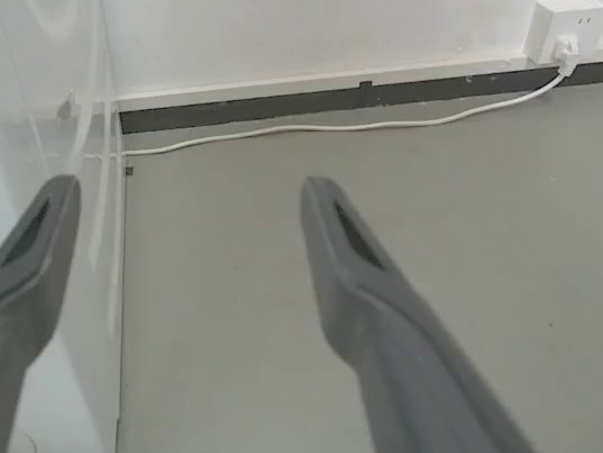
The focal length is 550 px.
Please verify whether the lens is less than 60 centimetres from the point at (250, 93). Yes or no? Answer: No.
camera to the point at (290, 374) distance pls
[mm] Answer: About 601 millimetres.
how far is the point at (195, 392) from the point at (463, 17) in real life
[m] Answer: Best guess: 0.662 metres.
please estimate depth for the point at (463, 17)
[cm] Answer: The point at (463, 17) sits about 86.4 centimetres away.
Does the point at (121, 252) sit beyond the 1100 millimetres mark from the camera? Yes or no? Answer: No.
